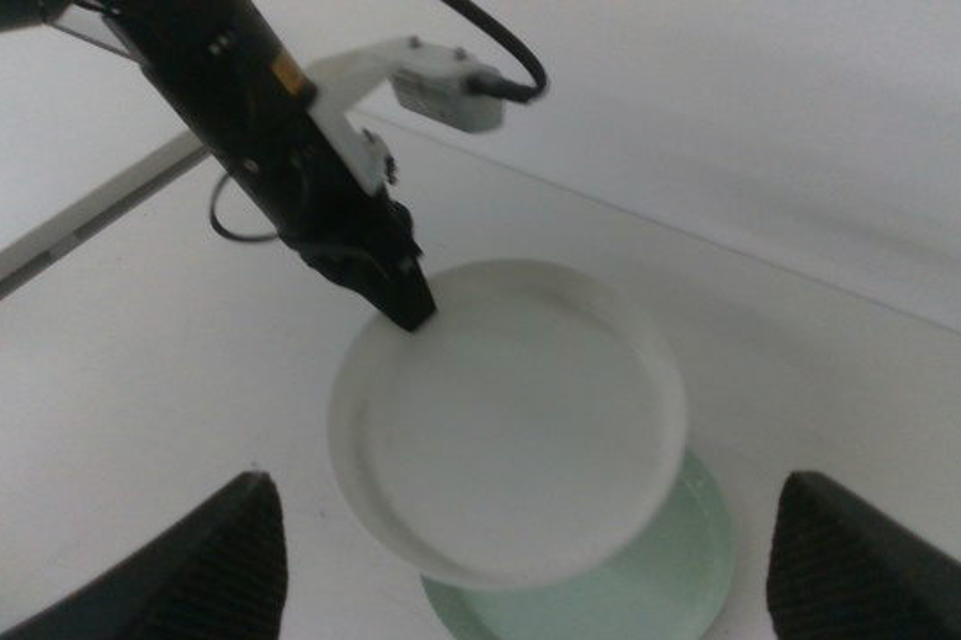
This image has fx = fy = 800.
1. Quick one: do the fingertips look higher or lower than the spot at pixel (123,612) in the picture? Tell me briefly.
In the picture, the fingertips appear higher than the spot at pixel (123,612).
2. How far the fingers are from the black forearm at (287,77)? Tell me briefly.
The gap between the jaw tips and the black forearm at (287,77) is about 279 millimeters.
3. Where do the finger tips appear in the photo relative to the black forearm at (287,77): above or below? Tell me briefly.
The finger tips appear below the black forearm at (287,77) in the photo.
